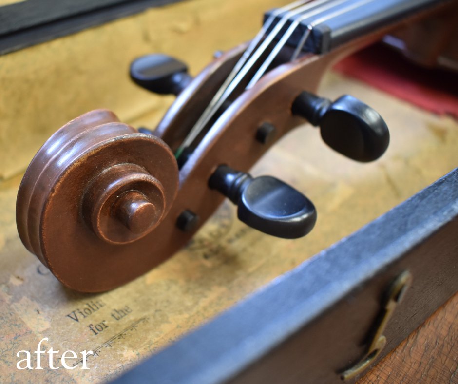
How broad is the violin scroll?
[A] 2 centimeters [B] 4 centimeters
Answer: B
